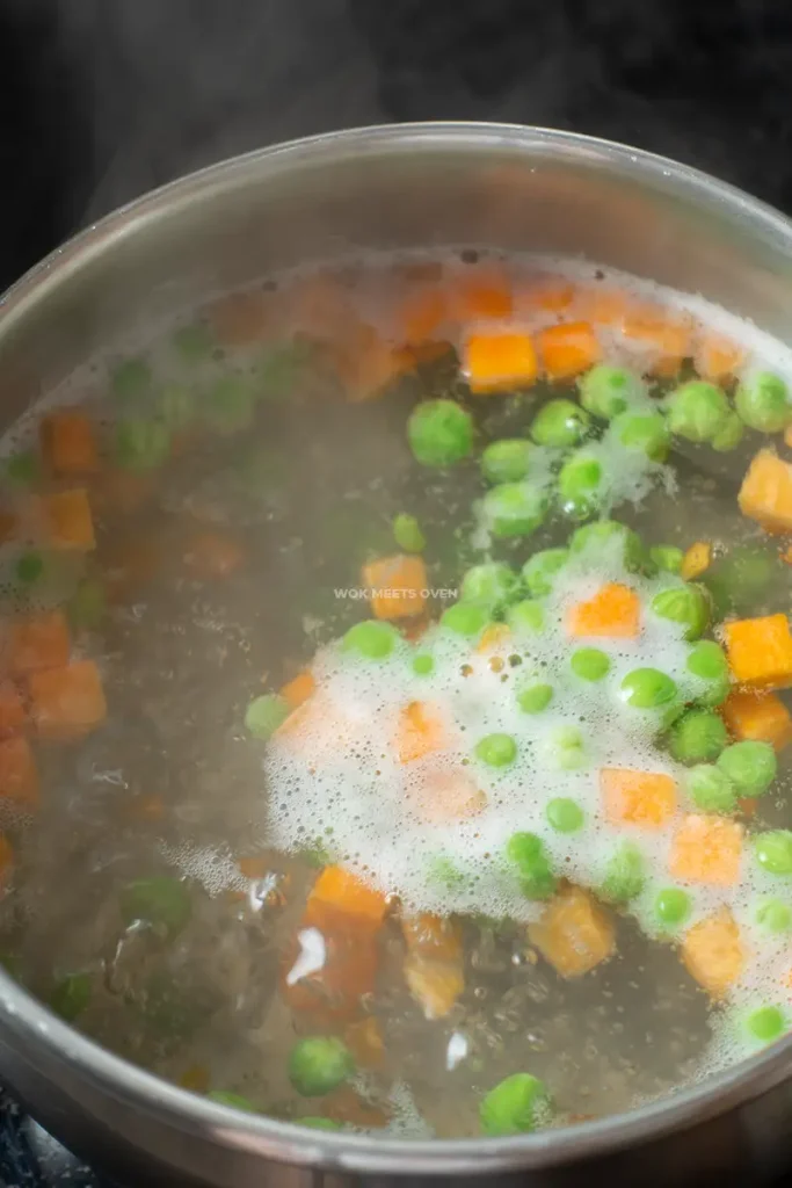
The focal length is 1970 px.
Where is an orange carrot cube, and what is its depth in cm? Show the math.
Pixel: (66, 700)
Edges: (34, 723), (100, 678)
Apparent size = √((100 − 34)² + (723 − 678)²) = 80 px
Real size ≈ 1.1 cm
Depth = focal length × real size / apparent size = 1970 × 1.1 / 80 = 27.1 cm
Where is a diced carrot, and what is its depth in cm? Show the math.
Pixel: (574, 933)
Edges: (561, 890), (585, 972)
Apparent size = √((585 − 561)² + (972 − 890)²) = 85 px
Real size ≈ 1.1 cm
Depth = focal length × real size / apparent size = 1970 × 1.1 / 85 = 25.5 cm
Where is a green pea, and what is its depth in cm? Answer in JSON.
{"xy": [514, 1106], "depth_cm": 23.7}
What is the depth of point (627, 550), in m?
0.286
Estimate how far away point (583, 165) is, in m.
0.293
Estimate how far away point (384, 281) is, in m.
0.315
